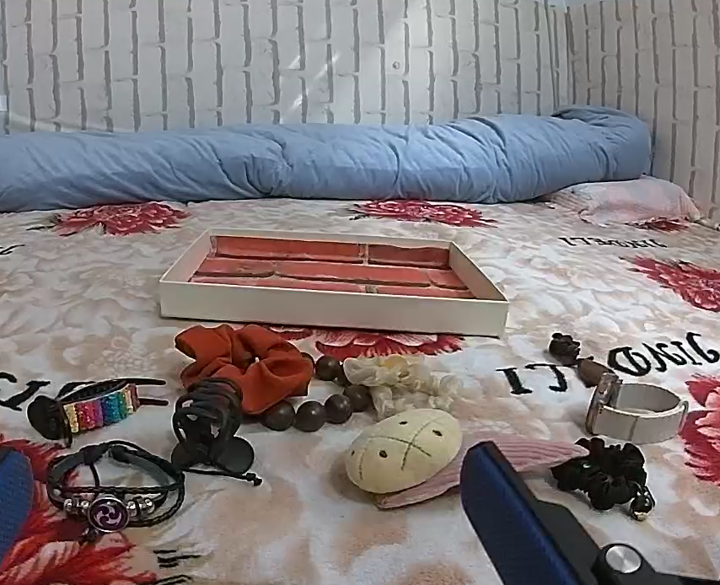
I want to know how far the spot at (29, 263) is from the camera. Around 23.6 in
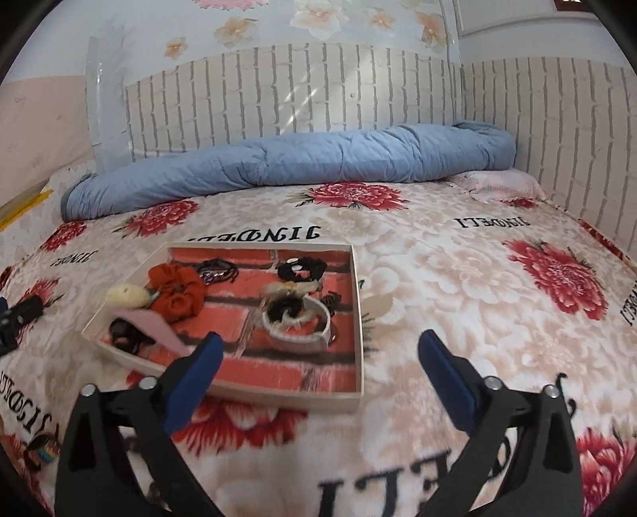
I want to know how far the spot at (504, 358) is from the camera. Around 7.7 in
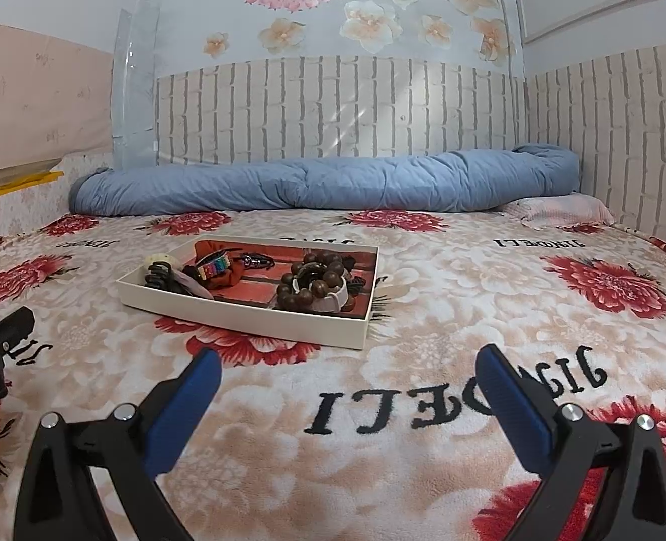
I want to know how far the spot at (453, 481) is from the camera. Around 5.9 in
